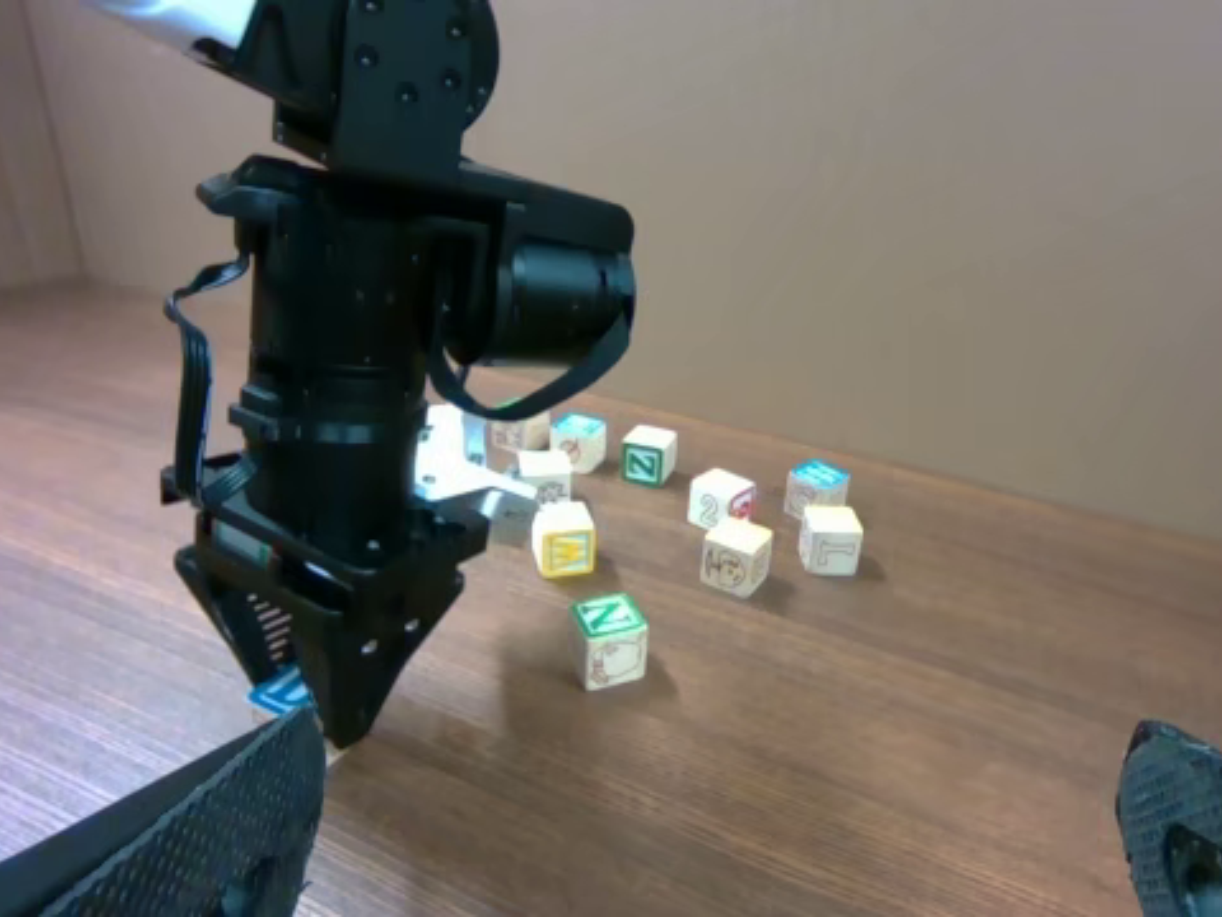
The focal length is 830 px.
depth from camera for the aeroplane cube at pixel x=563, y=523
In centimetres, please. A rough figure will do. Digits only.
=> 45
How much distance separates the camera from the pale cube at pixel x=609, y=622 in centimetres? A rough figure will do. Digits only.
=> 38
Jaw opening for the pale block at pixel x=739, y=543 in centimetres? A rough figure will do. Digits only.
=> 4
Give your best guess for how wide the pale cube at pixel x=609, y=622 is. In centimetres, please. A rough figure will do. Digits only.
=> 3
